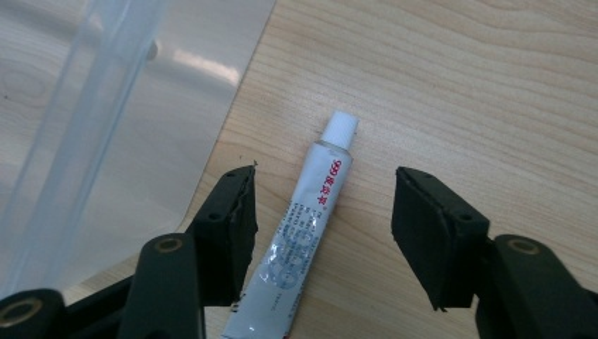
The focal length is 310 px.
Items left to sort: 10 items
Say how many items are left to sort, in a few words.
10 items
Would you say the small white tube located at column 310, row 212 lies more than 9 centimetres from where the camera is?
Yep.
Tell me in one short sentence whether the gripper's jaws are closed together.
No, the jaws are apart.
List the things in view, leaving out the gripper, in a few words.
White tube, clear plastic container, wooden surface
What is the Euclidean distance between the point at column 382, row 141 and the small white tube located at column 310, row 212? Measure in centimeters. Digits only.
5.4
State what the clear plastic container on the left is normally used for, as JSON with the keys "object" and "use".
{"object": "clear plastic container", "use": "holding or storing items"}
